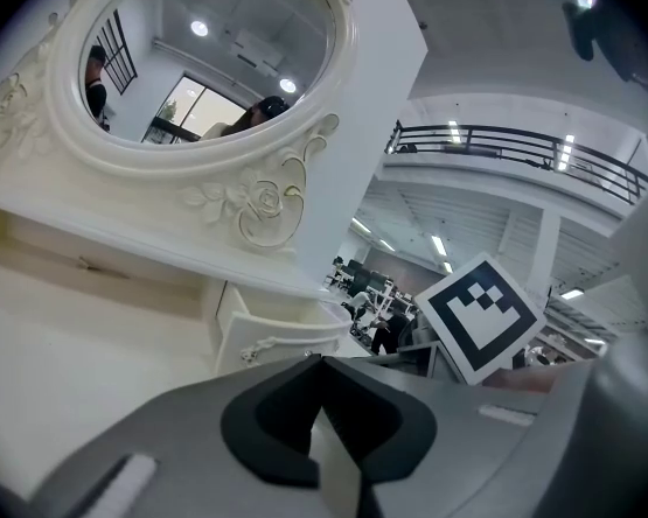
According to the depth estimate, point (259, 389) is 6.0 cm from the camera.
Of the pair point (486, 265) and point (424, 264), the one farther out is point (424, 264).
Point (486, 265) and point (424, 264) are 558.7 cm apart.
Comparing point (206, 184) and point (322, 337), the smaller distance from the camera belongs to point (322, 337).
